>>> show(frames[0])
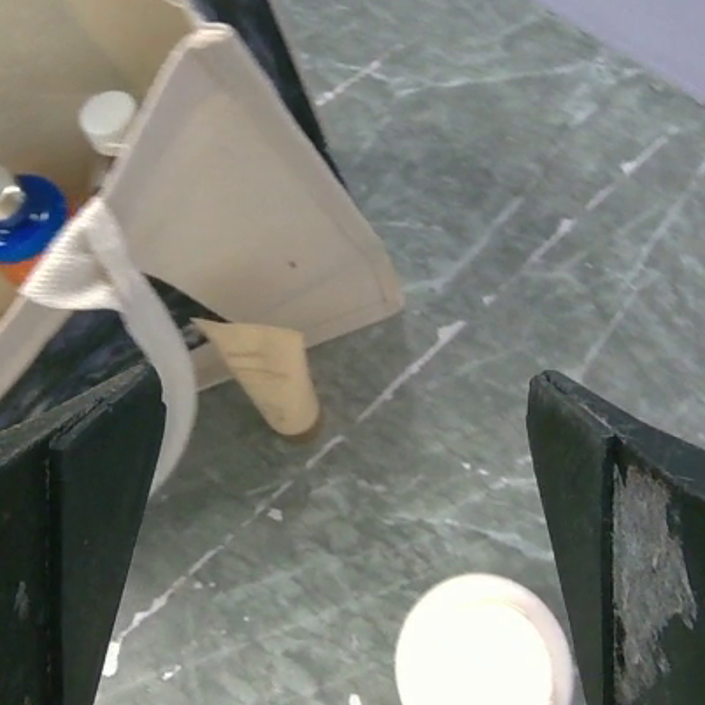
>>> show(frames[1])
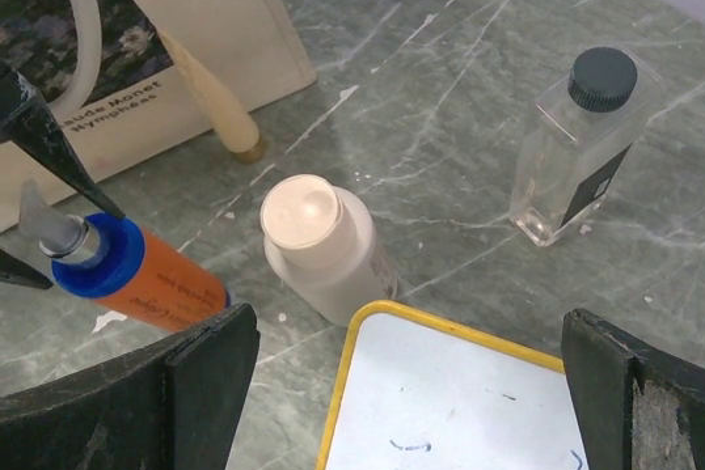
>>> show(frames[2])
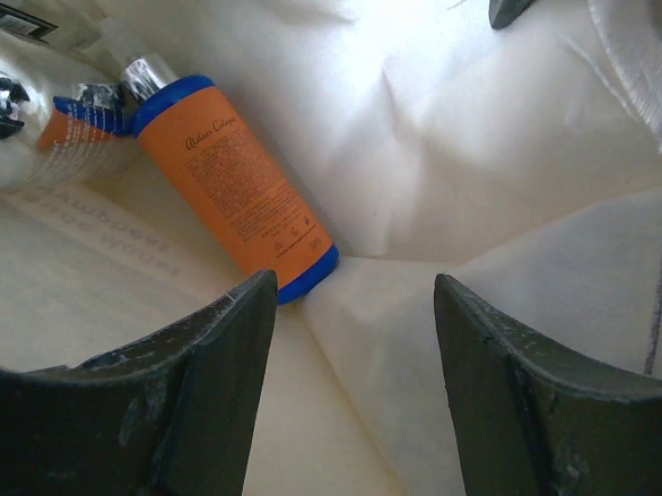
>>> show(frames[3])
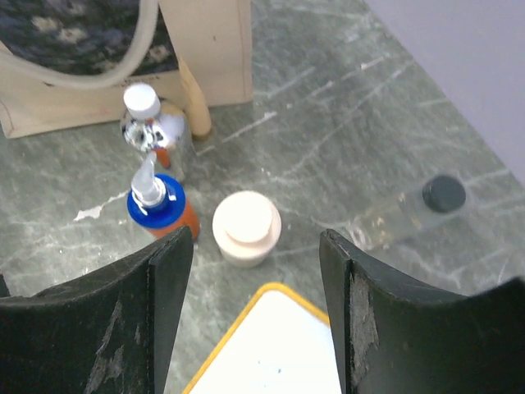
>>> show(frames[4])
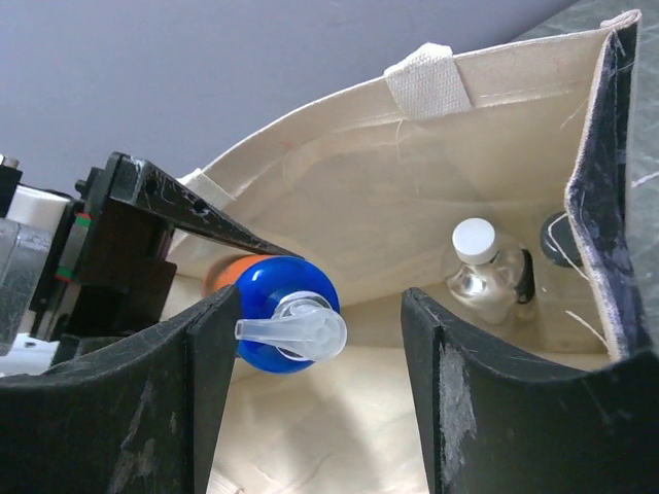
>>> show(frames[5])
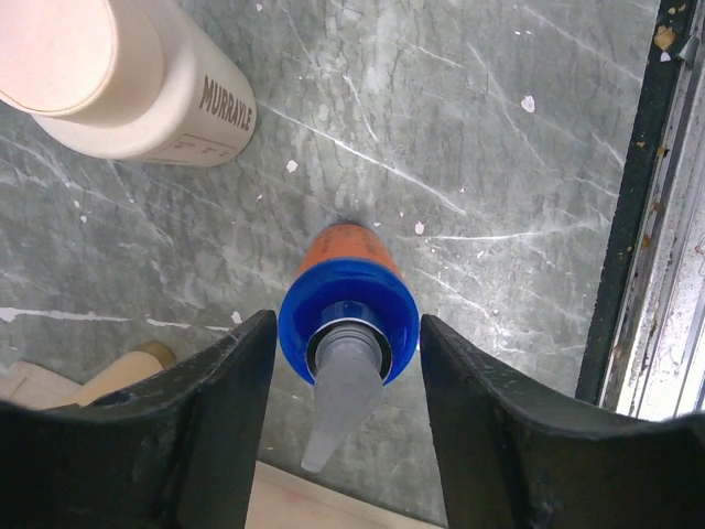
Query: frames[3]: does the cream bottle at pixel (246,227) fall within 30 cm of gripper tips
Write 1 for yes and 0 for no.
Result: 1
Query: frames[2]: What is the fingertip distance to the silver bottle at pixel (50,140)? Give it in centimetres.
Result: Roughly 16.1 cm
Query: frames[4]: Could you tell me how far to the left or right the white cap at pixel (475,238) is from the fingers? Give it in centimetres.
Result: Right 10.3 cm
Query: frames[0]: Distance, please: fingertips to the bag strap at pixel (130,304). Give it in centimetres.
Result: Roughly 10.7 cm
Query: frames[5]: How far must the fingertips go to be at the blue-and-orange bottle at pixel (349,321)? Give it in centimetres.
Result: Roughly 0.9 cm
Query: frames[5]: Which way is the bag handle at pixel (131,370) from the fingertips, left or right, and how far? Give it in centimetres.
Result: Left 13.9 cm
